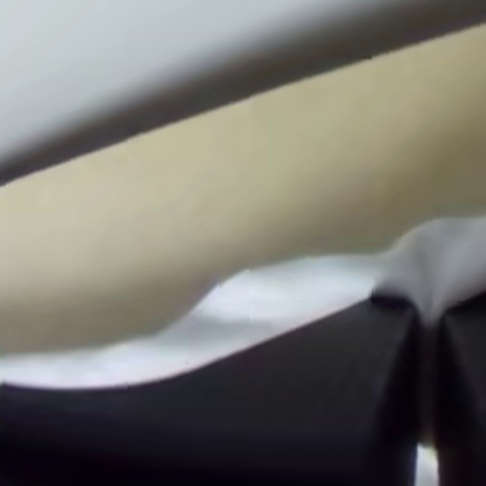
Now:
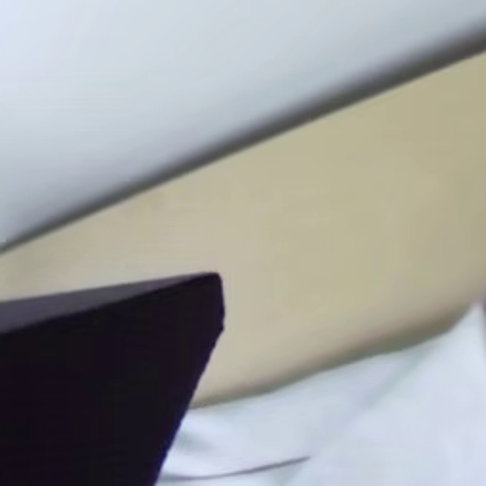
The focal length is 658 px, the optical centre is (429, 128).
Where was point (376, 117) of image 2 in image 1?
[296, 137]
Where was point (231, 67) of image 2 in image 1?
[29, 20]
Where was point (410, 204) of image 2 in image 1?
hidden
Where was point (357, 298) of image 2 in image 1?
out of view
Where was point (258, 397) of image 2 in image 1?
out of view
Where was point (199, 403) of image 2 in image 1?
out of view
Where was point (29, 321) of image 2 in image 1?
on the gripper
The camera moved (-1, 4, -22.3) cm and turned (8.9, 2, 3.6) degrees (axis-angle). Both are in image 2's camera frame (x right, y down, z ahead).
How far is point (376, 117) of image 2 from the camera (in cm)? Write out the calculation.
Same point in image 1: (296, 137)
Lens distortion: small
Corrected for the turn = (296, 137) rotated by (-8.9, -2, -3.6) degrees = (274, 250)
Shift in y = 250 − 117 = 133 px
Pixels from centre = 250 − 128 = 122 px
Depth = (focal length × move down − pixels from centre × move ahead) / shift = (658 × 4 − 122 × (-22.3)) / 133 = (2632 − (-2720.6)) / 133 = 5352.6 / 133 = 40.2 cm
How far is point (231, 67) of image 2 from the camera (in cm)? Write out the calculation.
Same point in image 1: (29, 20)
Lens distortion: too large to triangulate
Depth ≈ 40.0 cm
